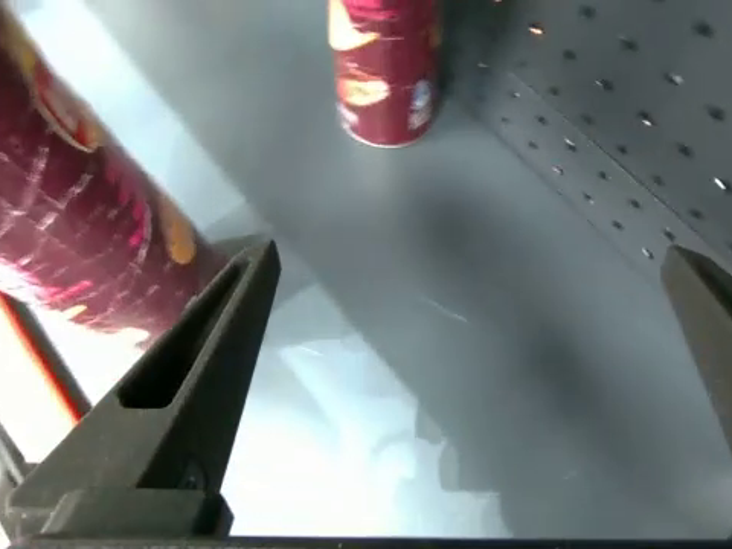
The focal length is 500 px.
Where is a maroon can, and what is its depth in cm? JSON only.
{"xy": [385, 31], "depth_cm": 25.7}
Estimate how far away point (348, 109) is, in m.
0.318
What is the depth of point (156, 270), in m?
0.217
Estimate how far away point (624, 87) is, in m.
0.244
